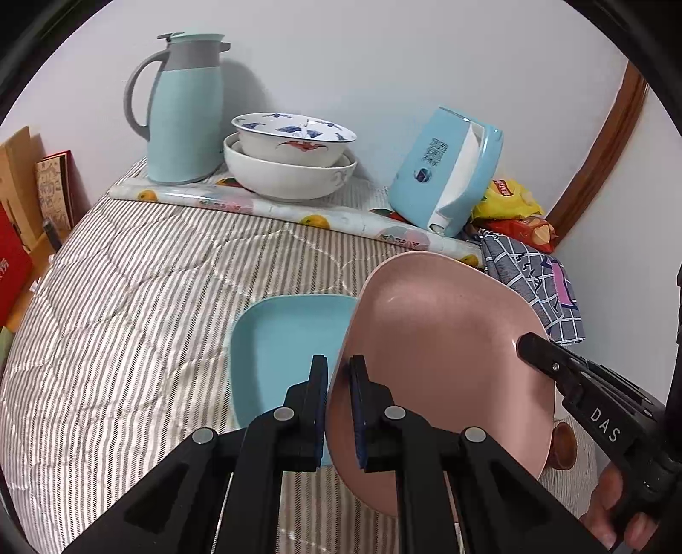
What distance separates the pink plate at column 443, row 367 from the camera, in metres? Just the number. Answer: 0.145
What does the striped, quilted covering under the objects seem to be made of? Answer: It seems to be made of fabric.
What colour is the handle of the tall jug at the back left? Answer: The jug's handle is grey.
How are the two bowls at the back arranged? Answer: Stacked, one inside the other
